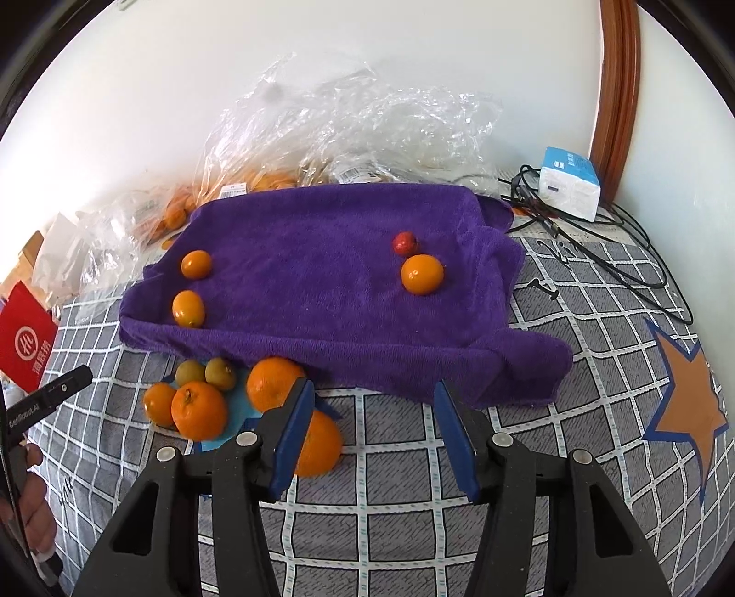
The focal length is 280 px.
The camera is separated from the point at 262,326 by 22 centimeters.
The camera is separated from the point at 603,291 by 21 centimeters.
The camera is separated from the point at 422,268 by 21 centimeters.
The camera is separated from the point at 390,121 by 31 centimeters.
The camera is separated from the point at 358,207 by 30 centimeters.
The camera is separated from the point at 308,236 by 29 centimeters.
